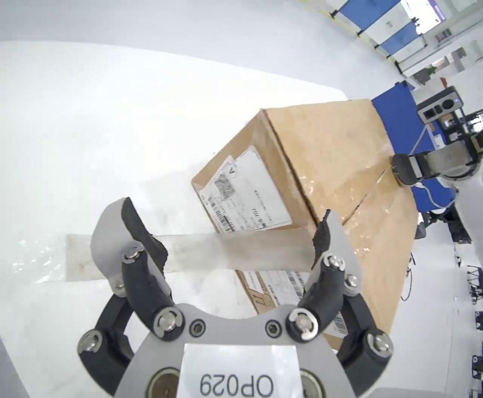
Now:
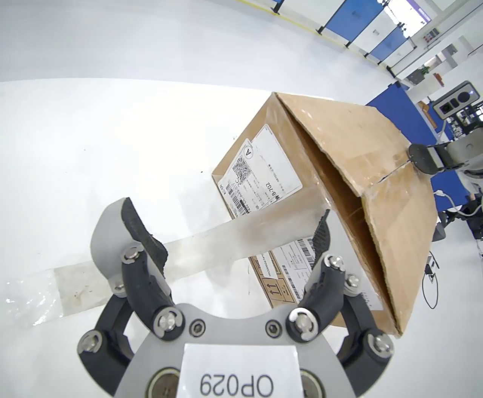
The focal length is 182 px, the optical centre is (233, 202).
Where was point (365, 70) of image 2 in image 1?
[373, 62]
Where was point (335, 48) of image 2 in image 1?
[346, 35]
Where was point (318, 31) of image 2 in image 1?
[331, 15]
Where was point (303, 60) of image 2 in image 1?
[313, 44]
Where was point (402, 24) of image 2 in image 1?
[416, 19]
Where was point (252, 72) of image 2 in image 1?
[259, 51]
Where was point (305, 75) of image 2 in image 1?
[313, 60]
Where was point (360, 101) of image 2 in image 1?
[364, 94]
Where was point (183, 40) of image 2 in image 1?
[189, 7]
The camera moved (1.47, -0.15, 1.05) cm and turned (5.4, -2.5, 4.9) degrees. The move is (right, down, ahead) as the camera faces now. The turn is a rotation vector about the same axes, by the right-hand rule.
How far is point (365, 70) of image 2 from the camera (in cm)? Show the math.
In image 1: (373, 62)
Lens distortion: too large to triangulate
Estimated depth ≈ 405.9 cm
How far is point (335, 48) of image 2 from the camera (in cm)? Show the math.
In image 1: (346, 35)
Lens distortion: too large to triangulate
Estimated depth ≈ 360.2 cm
